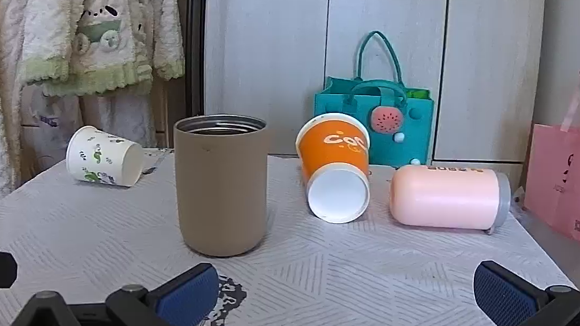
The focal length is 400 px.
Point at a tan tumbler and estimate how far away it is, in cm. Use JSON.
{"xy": [220, 152], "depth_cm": 27.3}
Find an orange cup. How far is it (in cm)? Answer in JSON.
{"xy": [332, 145], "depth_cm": 40.9}
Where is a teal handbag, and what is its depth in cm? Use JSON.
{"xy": [394, 114], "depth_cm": 94.4}
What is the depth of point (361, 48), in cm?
108.1
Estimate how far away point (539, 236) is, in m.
1.084
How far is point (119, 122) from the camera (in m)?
1.051
